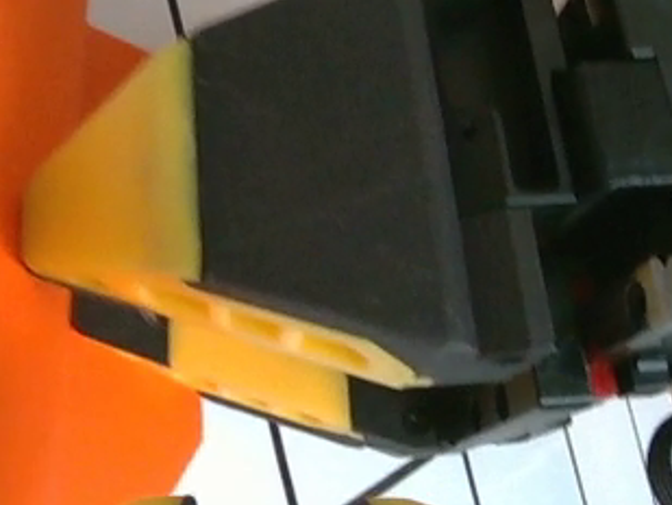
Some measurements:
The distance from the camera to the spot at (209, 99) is 12 cm.
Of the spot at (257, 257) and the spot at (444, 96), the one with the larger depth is the spot at (444, 96).
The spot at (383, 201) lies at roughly 11 cm from the camera.
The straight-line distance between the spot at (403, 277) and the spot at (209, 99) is 4 cm.
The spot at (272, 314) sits 11 cm from the camera.
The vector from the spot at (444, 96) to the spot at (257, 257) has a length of 4 cm.
